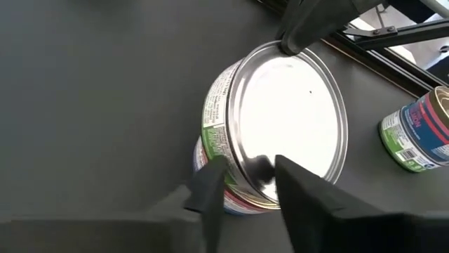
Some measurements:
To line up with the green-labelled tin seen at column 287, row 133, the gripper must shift right.
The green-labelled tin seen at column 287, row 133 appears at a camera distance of 0.12 m.
